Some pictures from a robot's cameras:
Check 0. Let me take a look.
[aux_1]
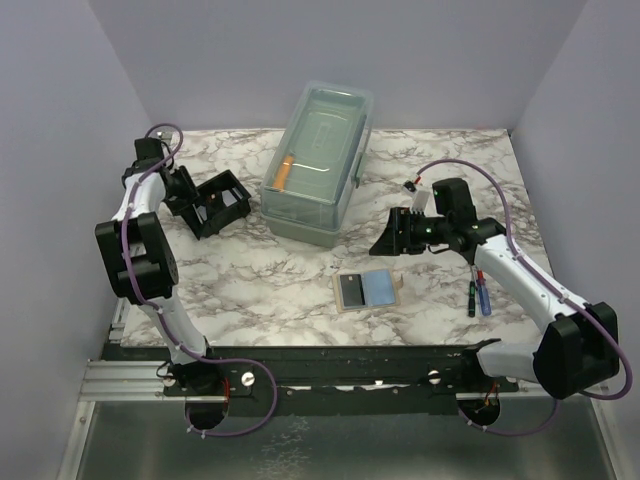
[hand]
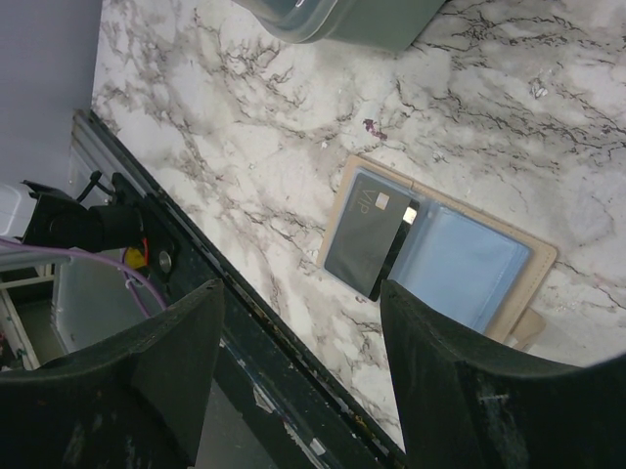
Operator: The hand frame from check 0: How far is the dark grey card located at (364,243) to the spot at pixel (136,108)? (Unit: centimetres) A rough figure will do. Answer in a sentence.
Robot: The distance from the dark grey card located at (364,243) to the spot at pixel (136,108) is 42cm.
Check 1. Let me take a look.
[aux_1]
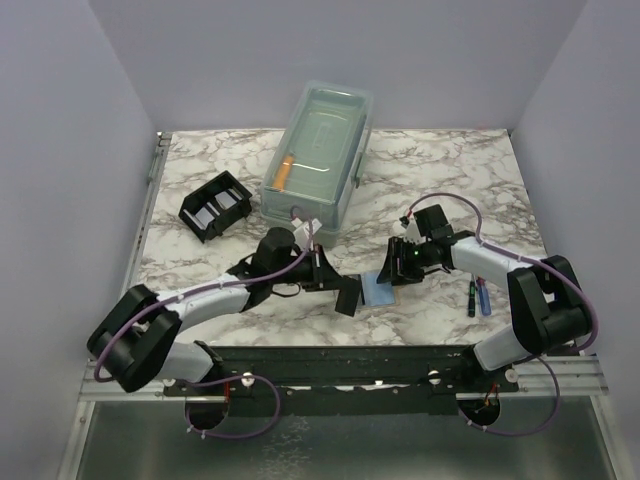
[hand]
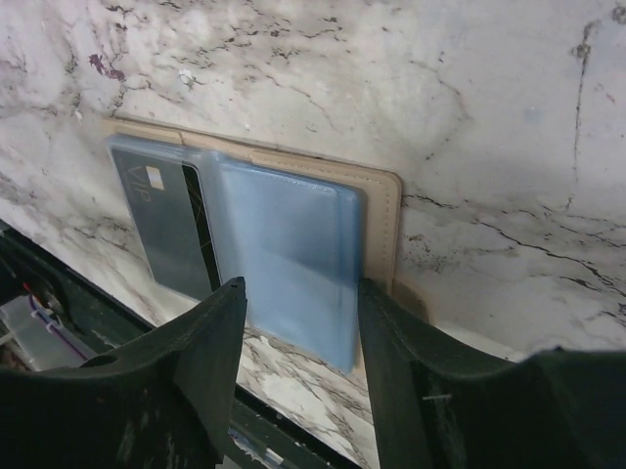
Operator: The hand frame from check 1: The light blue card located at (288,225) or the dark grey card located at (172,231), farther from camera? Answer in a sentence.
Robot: Of the light blue card located at (288,225) and the dark grey card located at (172,231), the one with the larger depth is the dark grey card.
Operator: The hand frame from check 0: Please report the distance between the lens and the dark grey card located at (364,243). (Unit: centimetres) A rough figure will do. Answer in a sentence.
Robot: The dark grey card located at (364,243) sits 29cm from the camera.
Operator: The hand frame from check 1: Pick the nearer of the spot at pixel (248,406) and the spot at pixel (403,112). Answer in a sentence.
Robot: Depth-wise, of the spot at pixel (248,406) and the spot at pixel (403,112), the nearer is the spot at pixel (403,112).
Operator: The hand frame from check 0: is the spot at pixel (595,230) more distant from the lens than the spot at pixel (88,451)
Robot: yep
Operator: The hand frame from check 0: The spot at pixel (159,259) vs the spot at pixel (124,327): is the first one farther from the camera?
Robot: nope
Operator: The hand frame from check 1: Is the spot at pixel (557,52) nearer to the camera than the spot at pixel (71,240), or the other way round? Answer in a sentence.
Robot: The spot at pixel (71,240) and the spot at pixel (557,52) differ in depth, and the closer of them is the spot at pixel (557,52).
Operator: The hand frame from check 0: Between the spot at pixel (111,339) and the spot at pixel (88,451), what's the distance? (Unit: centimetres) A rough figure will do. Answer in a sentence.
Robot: The actual distance between the spot at pixel (111,339) and the spot at pixel (88,451) is close to 3cm.
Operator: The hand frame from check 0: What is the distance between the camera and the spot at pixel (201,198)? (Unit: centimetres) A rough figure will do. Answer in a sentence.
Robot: The photo places the spot at pixel (201,198) at a depth of 46cm.
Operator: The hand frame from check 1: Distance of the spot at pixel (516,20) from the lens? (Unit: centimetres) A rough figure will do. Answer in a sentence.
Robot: From the look of it, the spot at pixel (516,20) is 9cm from the camera.
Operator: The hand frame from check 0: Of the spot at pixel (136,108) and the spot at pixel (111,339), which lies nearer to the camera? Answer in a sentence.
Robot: In the comparison between the spot at pixel (136,108) and the spot at pixel (111,339), the closer to the camera is the spot at pixel (111,339).
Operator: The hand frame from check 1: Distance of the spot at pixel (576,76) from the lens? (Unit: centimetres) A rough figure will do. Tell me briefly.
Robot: The spot at pixel (576,76) sits 9cm from the camera.
